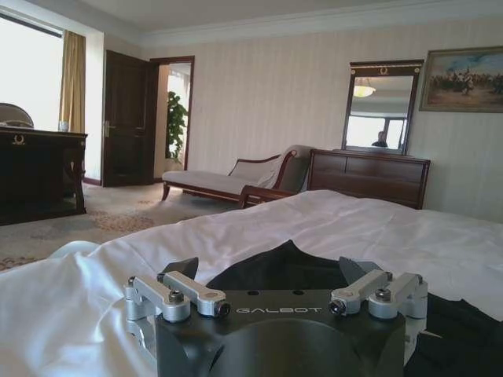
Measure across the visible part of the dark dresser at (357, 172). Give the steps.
Physical size ≈ 107.9 cm
Edge pixels: (310, 164), (425, 184)
Size in pixels = sqrt((425 - 310)^2 + (184 - 164)^2) = 117 px
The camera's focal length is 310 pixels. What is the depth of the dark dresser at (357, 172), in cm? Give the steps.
Distance from the camera = focal length * physical size / size in pixels = 310 * 107.9 / 117 = 285.9 cm
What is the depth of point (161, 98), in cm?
491.2
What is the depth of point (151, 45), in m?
4.718
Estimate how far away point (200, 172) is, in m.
4.188
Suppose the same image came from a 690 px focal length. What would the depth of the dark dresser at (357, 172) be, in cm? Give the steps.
Distance from the camera = focal length * physical size / size in pixels = 690 * 107.9 / 117 = 636.3 cm
